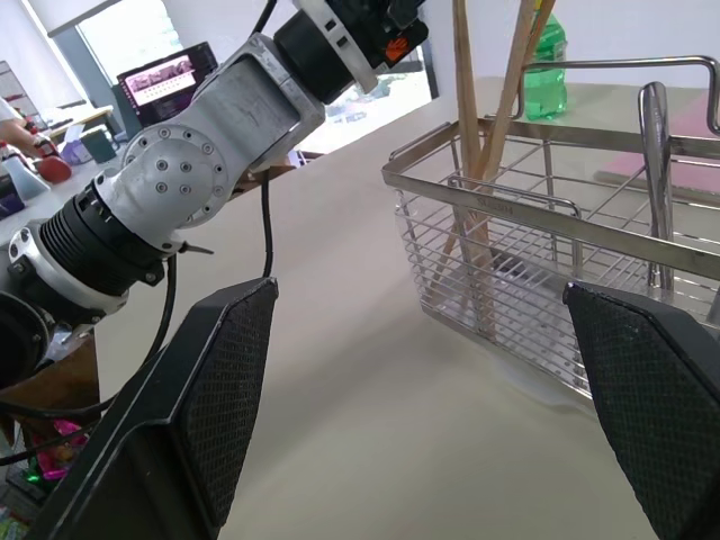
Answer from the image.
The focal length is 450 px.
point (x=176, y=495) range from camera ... 6.0 centimeters.
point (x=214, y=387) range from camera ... 6.6 centimeters.
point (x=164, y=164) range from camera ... 22.4 centimeters.
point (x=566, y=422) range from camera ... 26.1 centimeters.
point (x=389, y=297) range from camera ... 40.9 centimeters.
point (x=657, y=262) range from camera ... 17.2 centimeters.
